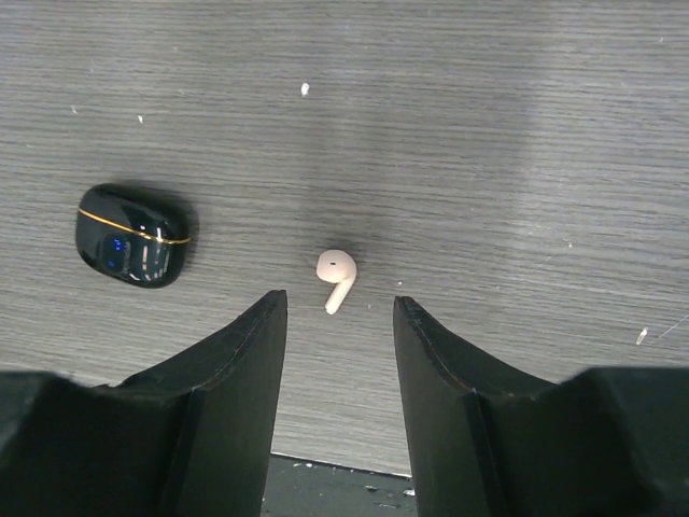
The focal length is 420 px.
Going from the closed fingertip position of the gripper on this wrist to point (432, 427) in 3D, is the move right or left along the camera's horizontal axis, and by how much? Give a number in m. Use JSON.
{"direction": "right", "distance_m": 0.020}

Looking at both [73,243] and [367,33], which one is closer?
[367,33]

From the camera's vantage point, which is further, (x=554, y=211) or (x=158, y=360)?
(x=158, y=360)

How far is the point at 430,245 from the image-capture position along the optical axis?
0.190 m

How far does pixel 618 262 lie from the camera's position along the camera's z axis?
18.0 centimetres

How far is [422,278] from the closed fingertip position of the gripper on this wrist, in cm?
6.0

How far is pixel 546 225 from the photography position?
0.593 feet

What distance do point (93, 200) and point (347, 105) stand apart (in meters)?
0.121

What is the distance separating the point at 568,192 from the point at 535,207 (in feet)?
0.047

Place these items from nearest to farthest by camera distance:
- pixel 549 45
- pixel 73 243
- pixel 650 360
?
1. pixel 549 45
2. pixel 650 360
3. pixel 73 243

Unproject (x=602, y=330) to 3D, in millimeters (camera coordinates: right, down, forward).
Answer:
(115, 32, 188)

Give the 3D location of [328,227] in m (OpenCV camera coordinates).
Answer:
(-0.008, -0.014, 0.195)

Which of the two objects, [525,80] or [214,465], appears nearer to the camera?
[214,465]

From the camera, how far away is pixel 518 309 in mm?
191

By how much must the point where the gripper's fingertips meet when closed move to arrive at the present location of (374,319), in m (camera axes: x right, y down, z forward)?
(0.016, 0.011, 0.053)

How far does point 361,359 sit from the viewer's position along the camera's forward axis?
8.22 inches

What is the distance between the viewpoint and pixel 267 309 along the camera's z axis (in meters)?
0.127

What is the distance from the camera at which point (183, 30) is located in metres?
0.183

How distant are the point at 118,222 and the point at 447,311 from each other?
15.4 centimetres

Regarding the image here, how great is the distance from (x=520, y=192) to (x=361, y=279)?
8.0 centimetres

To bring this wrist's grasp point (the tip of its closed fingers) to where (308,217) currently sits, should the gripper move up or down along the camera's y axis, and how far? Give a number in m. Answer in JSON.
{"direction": "up", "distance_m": 0.037}

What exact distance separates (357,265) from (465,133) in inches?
2.94

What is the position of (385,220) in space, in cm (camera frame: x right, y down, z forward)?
(1.8, -1.7, 19.0)

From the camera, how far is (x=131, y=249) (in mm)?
187

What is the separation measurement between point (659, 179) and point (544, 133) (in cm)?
5.0

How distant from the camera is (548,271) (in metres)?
0.185

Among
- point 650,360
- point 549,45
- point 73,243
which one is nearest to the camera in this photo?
point 549,45
